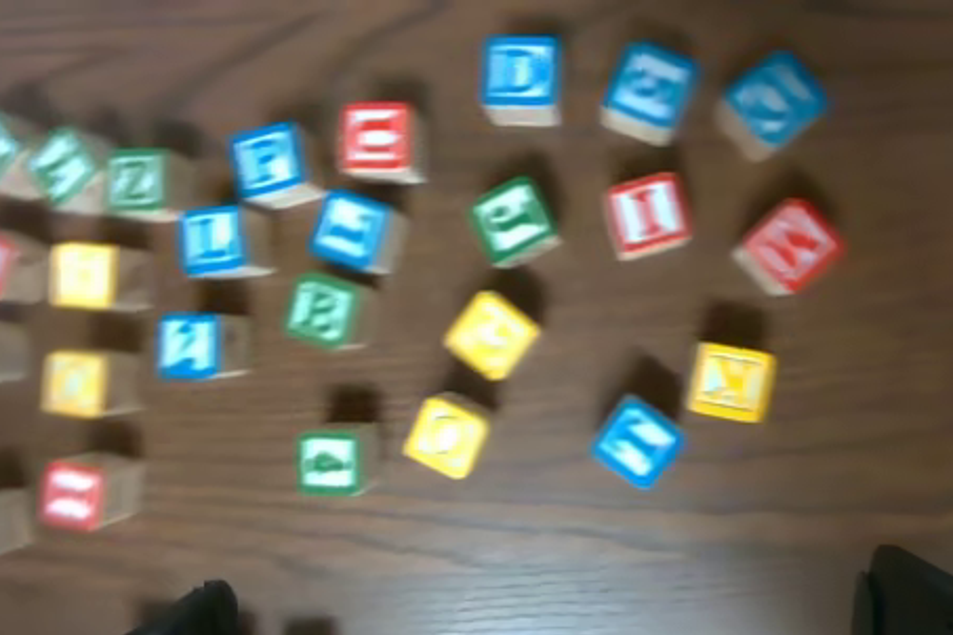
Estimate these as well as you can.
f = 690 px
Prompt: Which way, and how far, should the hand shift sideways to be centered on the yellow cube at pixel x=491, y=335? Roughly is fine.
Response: 0.02 meters left.

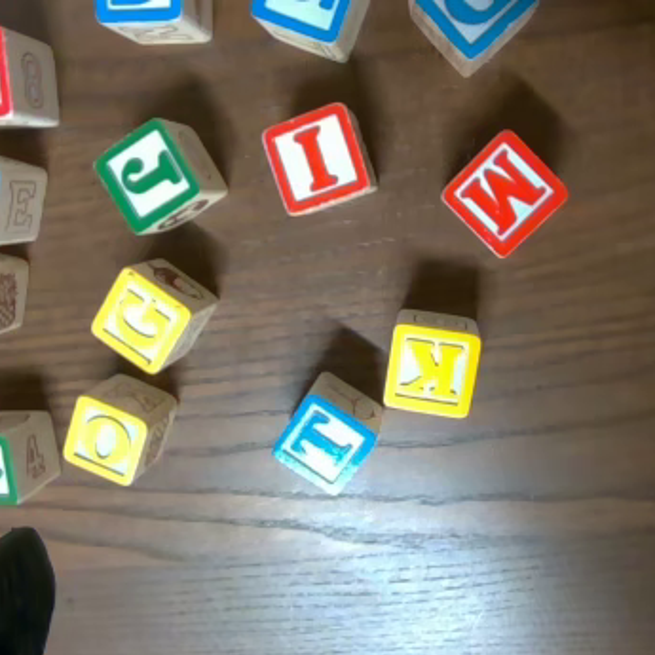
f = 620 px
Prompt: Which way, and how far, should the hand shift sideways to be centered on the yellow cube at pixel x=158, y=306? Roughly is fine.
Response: 0.07 meters left.

